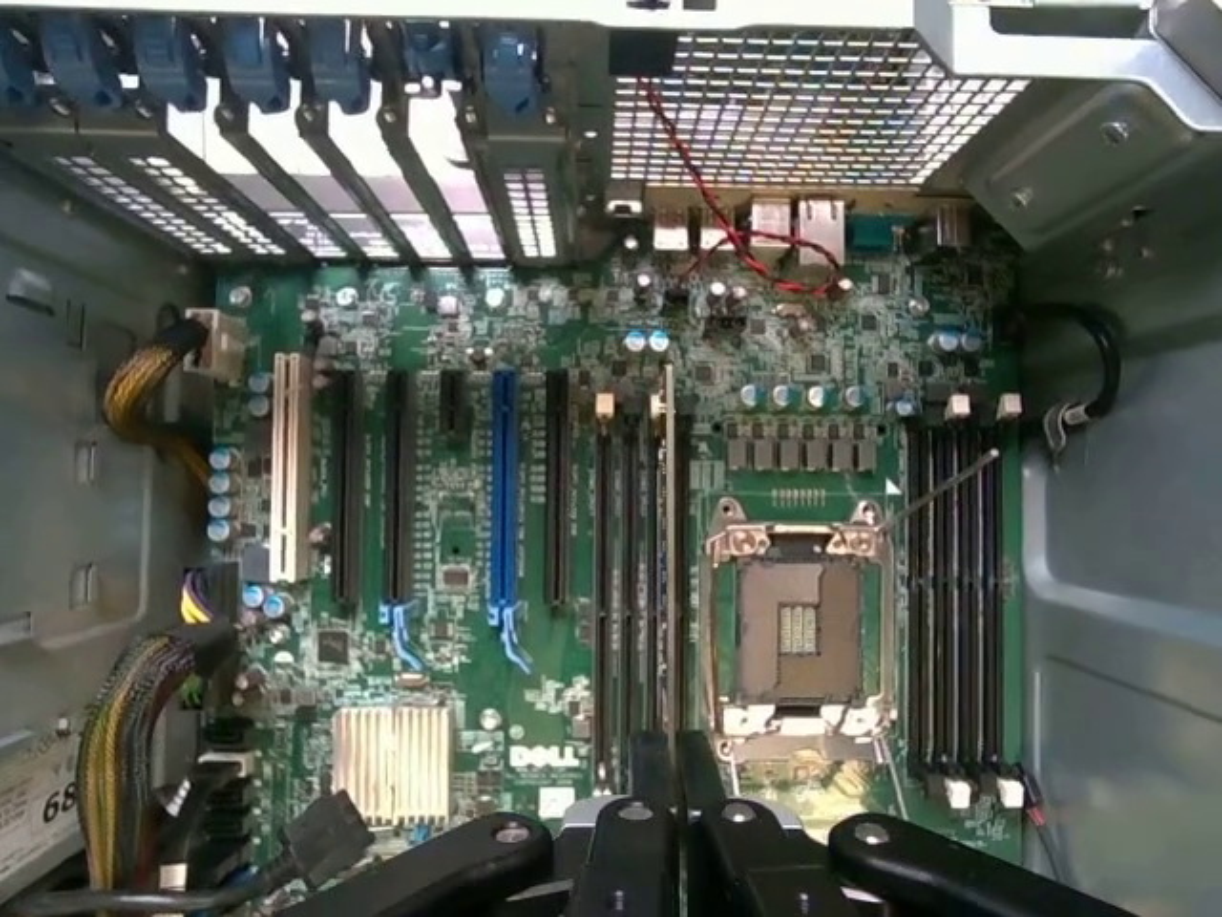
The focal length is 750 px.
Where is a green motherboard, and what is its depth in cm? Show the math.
Location: (430, 673)
Edges: (214, 537), (1018, 537)
Size in pixels = 1018 − 214 = 804 px
True size ≈ 31.6 cm
Distance from the camera = focal length × true size ÷ size in pixels = 750 × 31.6 ÷ 804 = 29.5 cm
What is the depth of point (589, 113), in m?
0.216
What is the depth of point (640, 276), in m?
0.289
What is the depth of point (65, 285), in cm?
22.3
